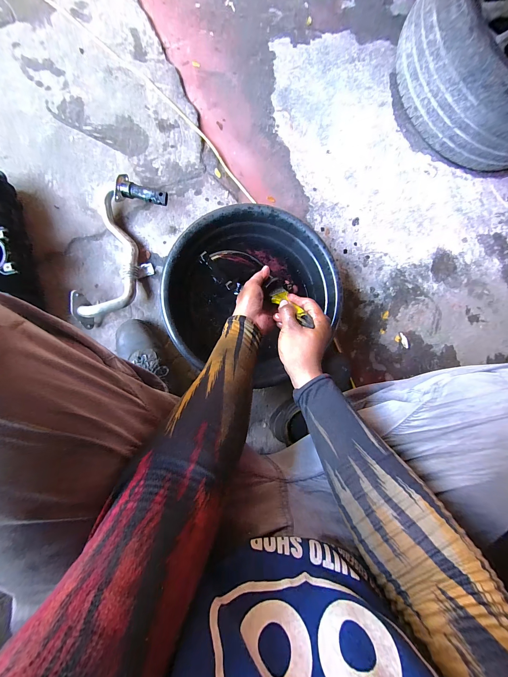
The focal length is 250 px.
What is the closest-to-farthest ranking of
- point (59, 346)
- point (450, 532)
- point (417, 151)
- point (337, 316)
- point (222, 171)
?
point (59, 346) < point (450, 532) < point (337, 316) < point (222, 171) < point (417, 151)

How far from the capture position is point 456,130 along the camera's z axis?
2.174 ft

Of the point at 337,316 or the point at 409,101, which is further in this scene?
the point at 409,101

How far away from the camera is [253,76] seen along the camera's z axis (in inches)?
26.45

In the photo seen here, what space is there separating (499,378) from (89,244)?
2.682 ft

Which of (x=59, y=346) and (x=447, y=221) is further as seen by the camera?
(x=447, y=221)

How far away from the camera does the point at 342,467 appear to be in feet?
0.936

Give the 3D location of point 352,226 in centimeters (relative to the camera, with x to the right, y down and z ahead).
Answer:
(28.3, -32.0, 70.9)

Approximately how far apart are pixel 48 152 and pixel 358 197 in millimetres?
798

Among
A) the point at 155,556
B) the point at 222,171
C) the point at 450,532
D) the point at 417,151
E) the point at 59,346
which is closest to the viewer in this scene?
the point at 155,556

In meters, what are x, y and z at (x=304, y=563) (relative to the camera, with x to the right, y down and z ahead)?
(0.047, 0.212, 0.233)

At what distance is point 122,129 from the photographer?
0.610 m

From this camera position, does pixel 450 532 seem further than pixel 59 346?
Yes

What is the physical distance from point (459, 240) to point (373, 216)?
28.5 centimetres

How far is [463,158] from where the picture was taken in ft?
2.358

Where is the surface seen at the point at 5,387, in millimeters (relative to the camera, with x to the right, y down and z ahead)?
(-161, 32, 160)

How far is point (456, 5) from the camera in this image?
54.4cm

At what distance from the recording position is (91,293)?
598mm

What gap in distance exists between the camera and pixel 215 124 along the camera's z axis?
653mm

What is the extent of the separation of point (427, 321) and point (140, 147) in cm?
91.0

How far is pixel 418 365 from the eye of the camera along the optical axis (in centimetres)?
73.1

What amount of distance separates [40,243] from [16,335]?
0.554m

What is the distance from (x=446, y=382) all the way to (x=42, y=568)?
476 mm
